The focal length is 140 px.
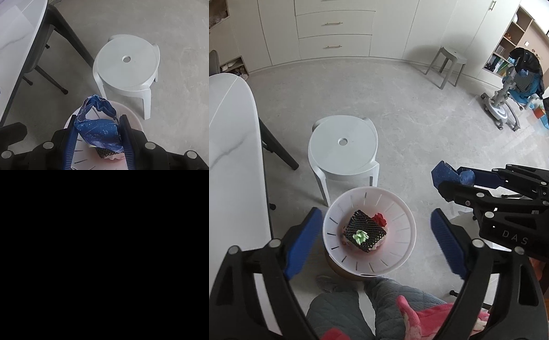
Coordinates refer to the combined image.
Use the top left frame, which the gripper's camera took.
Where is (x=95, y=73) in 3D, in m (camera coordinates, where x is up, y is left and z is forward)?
(0.049, 0.038, 0.601)

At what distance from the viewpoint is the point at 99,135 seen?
99 mm

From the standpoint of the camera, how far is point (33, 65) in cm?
74.4

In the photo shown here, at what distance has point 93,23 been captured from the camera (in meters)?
1.370

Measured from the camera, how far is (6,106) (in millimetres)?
249

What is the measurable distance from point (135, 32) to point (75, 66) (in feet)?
2.039

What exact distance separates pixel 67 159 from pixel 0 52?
416 millimetres

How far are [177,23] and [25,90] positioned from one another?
63.33 inches

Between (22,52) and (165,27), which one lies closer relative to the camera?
(22,52)

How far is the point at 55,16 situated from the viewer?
1.954ft

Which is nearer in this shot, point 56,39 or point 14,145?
point 14,145

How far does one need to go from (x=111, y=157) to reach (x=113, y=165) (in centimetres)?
4.8

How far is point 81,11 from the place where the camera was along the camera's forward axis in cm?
152.2

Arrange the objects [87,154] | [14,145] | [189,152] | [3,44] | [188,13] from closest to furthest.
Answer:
[189,152]
[3,44]
[87,154]
[14,145]
[188,13]

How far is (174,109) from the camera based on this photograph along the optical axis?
0.846 meters

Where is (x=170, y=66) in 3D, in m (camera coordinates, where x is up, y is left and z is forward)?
(0.136, -0.499, 0.974)

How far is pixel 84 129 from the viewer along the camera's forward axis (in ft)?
0.334
